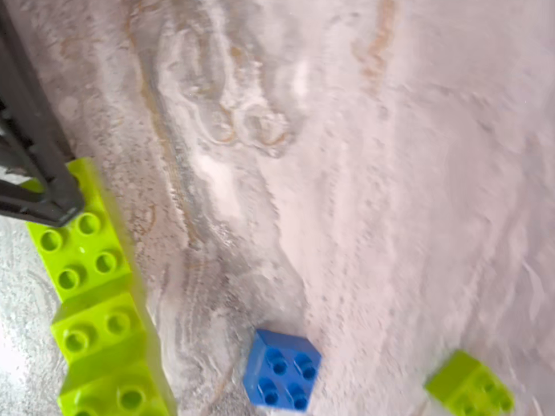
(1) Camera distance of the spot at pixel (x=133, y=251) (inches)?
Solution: 7.4 in
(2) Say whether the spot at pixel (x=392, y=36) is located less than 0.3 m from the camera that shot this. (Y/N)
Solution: Y
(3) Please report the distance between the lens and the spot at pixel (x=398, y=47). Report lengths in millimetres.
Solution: 223 mm
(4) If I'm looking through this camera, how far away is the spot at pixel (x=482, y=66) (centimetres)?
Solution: 24.0 cm
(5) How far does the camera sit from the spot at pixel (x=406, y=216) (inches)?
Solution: 9.3 in
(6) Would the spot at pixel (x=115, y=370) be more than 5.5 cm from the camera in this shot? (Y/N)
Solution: Y
